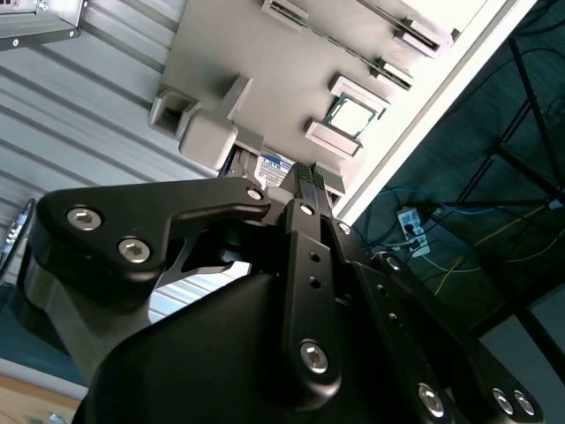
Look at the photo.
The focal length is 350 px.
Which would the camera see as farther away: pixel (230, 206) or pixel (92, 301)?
pixel (230, 206)
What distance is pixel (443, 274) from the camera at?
150.6 cm
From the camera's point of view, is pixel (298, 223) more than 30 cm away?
no
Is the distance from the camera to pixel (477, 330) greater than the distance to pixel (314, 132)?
yes
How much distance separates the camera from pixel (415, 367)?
7.2 cm
